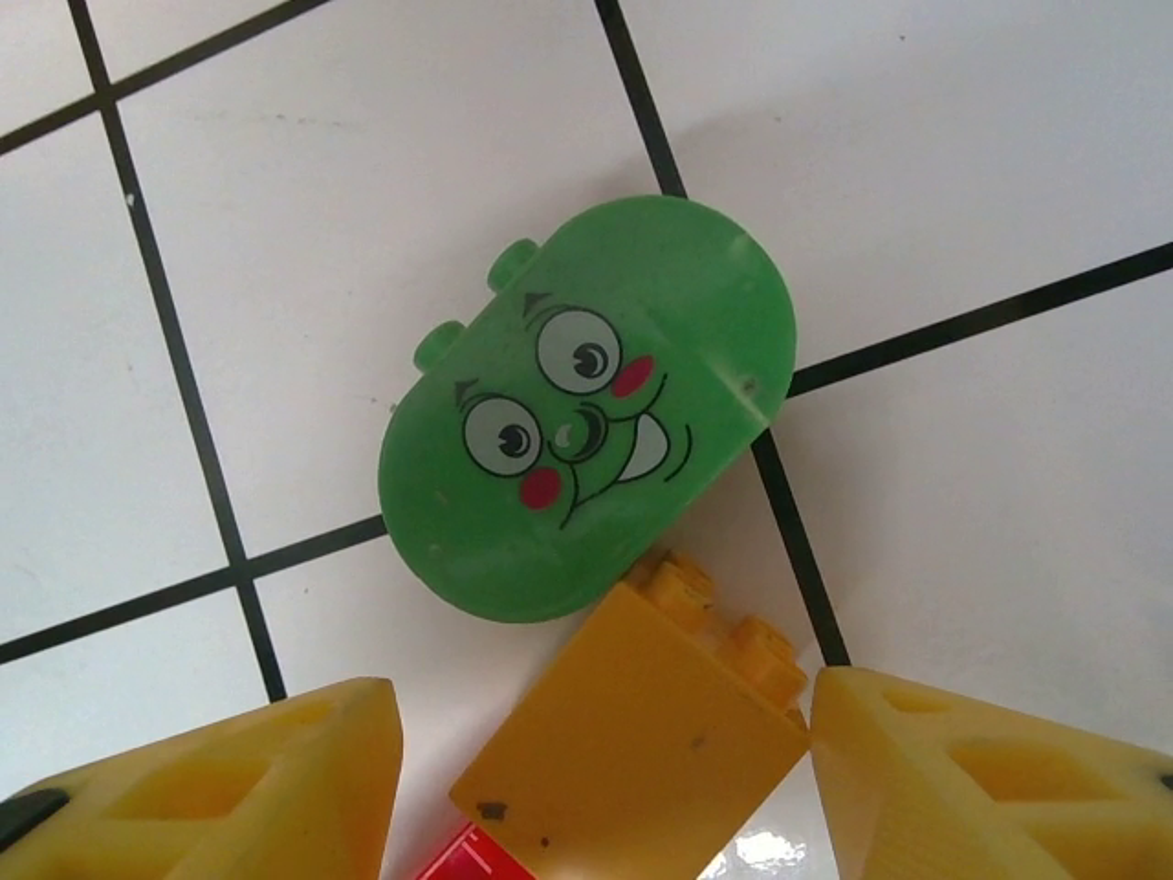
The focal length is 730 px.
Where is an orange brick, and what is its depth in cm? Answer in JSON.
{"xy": [633, 732], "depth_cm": 9.4}
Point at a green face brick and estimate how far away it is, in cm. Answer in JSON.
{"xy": [587, 431], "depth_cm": 9.4}
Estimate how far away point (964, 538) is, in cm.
11.6
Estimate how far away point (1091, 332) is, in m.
0.11
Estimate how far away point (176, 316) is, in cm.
14.1
